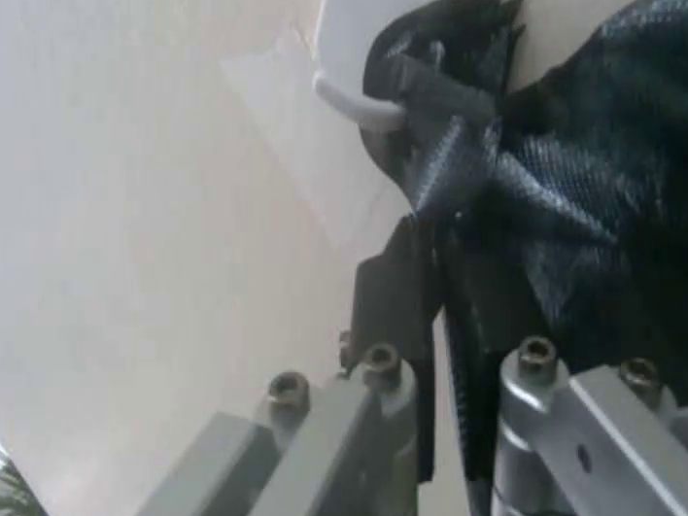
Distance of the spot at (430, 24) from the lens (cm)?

12.7 cm.

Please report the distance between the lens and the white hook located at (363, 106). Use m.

0.123 m.

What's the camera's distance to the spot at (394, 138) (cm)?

13.1 cm.

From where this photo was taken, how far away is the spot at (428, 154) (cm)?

12.7 cm.

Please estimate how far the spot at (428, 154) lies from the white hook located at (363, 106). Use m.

0.020 m.

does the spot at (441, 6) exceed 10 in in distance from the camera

No.

